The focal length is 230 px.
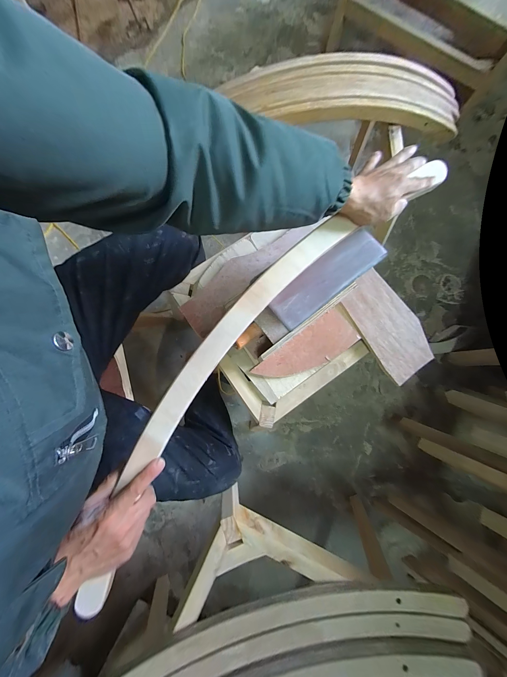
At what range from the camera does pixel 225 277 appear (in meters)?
0.570

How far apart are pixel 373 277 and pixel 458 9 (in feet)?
4.621

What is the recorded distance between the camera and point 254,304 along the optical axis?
0.347m

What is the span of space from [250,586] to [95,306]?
3.262 feet

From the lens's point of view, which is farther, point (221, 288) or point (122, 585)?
point (122, 585)

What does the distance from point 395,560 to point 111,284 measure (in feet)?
3.971

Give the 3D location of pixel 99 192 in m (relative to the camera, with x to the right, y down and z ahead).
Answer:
(-0.122, -0.116, 0.179)

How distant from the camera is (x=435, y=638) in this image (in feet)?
1.479

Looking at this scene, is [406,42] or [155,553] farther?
[406,42]

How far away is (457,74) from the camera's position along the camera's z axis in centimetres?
100.5

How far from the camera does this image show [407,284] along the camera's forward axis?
3.385 ft

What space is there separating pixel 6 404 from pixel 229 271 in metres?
0.504

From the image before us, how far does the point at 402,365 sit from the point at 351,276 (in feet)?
1.012

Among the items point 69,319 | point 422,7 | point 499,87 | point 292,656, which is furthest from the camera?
point 499,87

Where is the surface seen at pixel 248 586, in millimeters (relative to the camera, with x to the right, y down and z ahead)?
(-16, 835, 762)

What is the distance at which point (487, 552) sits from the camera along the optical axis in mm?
516

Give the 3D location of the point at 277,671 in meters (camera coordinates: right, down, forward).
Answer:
(0.047, 0.636, 0.432)

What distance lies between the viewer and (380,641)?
1.446ft

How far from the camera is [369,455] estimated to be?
907 millimetres

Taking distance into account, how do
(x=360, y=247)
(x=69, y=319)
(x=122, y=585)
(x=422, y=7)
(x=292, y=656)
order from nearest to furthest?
(x=69, y=319) < (x=360, y=247) < (x=292, y=656) < (x=122, y=585) < (x=422, y=7)

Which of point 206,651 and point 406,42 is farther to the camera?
point 406,42

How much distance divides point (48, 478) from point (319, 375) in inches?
20.30

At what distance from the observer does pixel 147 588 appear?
0.819 meters
